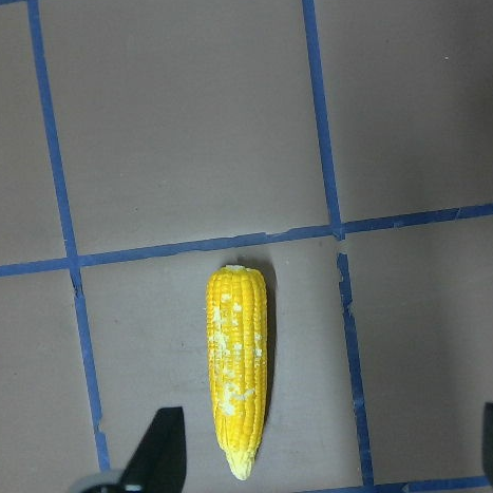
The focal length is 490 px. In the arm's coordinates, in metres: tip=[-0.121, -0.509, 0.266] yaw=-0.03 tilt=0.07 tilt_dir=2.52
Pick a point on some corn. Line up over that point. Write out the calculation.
Corn: pixel (236, 287)
Going straight down, the gripper lands at: (325, 286)
Offset right in the picture ≈ -0.070 m
Offset up in the picture ≈ 0.006 m
Picture right, in the arm's axes = (cos(yaw), sin(yaw)) = (cos(-0.03), sin(-0.03)) = (1.000, -0.030)
Picture up, in the arm's axes = (-sin(yaw), cos(yaw)) = (0.030, 1.000)
Move = offset right × picture right + offset up × picture up = -0.070 × (1.000, -0.030) + 0.006 × (0.030, 1.000) = (-0.070, 0.008) m
Target = tip + move = (-0.121, -0.509) + (-0.070, 0.008) = (-0.191, -0.501) m
Distance to move = √((-0.070)² + 0.008²) = 0.070 m
Lined up already (within 0.02 m)? 0.070 ≥ 0.02, so no
